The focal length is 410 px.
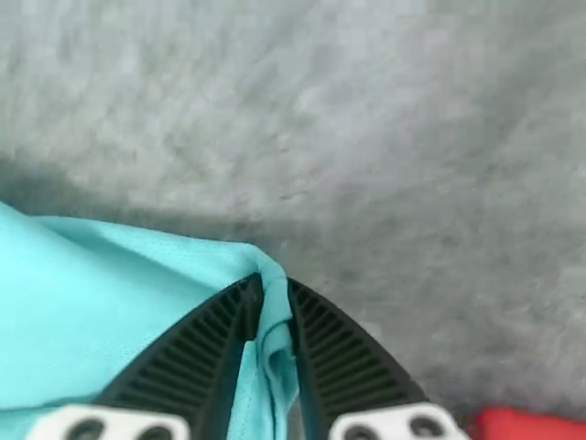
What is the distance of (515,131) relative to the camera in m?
0.139

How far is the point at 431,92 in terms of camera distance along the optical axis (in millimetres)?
133

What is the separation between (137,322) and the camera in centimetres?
12.9

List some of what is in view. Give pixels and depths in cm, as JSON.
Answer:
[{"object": "teal fabric", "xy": [110, 302], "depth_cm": 12.7}]

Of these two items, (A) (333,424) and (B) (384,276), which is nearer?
(A) (333,424)

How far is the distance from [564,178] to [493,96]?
39 mm

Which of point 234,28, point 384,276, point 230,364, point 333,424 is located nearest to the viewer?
point 333,424

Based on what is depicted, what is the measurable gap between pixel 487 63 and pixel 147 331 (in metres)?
0.138

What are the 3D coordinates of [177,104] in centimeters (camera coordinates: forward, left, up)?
(12.6, 3.8, 3.5)

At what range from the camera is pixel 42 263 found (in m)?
0.120

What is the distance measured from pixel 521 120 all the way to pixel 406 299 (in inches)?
2.82

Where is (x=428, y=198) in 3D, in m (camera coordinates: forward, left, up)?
(0.140, -0.043, 0.007)

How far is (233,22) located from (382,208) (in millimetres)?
74

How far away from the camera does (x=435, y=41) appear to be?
13.0cm

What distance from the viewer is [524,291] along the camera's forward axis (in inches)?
5.93

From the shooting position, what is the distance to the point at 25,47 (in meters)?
0.118

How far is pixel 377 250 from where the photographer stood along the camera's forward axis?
0.142 metres

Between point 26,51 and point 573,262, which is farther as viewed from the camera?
point 573,262
